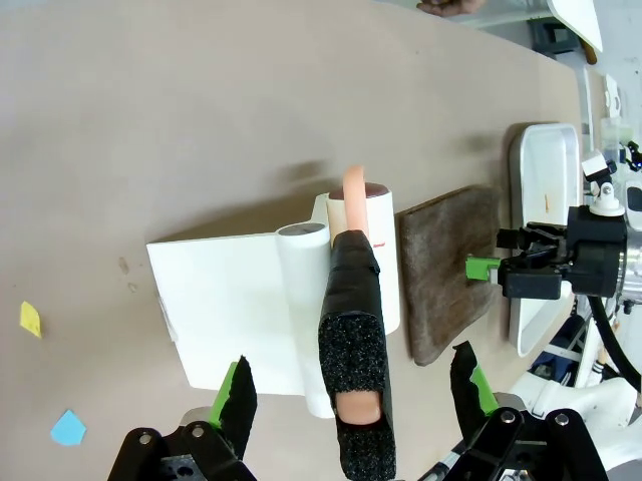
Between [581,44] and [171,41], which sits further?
[581,44]

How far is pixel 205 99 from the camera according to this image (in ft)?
0.681

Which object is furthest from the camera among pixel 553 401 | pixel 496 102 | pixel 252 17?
pixel 553 401

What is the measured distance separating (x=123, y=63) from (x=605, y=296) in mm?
435

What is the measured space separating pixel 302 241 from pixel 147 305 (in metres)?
0.115

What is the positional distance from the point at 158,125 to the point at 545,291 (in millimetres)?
339

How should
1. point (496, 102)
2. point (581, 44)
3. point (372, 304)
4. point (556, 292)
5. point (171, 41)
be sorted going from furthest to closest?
point (581, 44) → point (496, 102) → point (556, 292) → point (171, 41) → point (372, 304)

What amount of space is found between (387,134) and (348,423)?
0.807 feet

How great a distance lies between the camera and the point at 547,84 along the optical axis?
1.675 ft

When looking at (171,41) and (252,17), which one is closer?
(171,41)

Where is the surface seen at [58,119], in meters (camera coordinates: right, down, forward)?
(-0.146, -0.071, 0.158)

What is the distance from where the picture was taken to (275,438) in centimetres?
28.3

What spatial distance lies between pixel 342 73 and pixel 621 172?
2.037 m

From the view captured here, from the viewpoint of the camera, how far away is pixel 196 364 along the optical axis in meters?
0.220

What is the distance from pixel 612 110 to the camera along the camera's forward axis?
1.545 metres

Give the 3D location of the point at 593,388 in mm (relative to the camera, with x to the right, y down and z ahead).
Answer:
(678, 354, 679)

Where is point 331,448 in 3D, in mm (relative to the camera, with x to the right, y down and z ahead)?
(10, 201, 326)

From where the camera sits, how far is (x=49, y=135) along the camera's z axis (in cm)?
15.6

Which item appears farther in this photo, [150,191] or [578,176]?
[578,176]

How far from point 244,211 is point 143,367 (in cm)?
12.3

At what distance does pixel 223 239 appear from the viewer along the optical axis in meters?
0.189

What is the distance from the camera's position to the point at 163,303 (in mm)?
211

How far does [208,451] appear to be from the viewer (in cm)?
7.9
